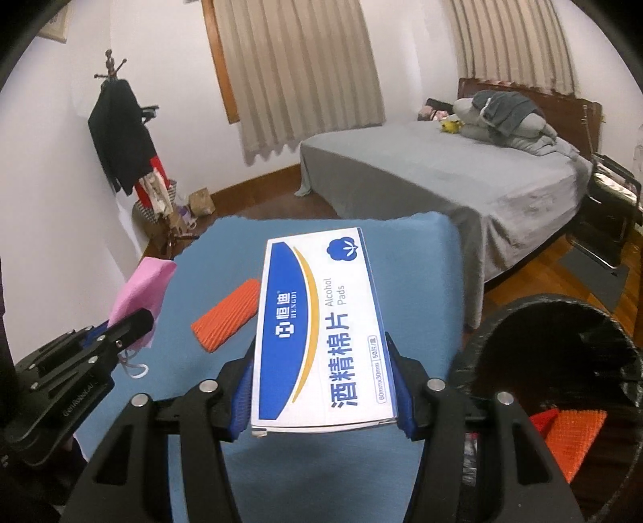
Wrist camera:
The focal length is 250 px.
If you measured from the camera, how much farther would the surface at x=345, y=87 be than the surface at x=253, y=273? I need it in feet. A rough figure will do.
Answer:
5
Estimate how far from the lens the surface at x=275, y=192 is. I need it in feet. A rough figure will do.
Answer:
8
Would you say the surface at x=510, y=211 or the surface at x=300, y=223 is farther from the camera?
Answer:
surface at x=510, y=211
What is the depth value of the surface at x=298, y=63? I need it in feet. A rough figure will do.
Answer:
6
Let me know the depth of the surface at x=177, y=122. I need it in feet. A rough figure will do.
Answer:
6
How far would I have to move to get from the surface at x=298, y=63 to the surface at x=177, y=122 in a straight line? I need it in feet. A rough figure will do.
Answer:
4
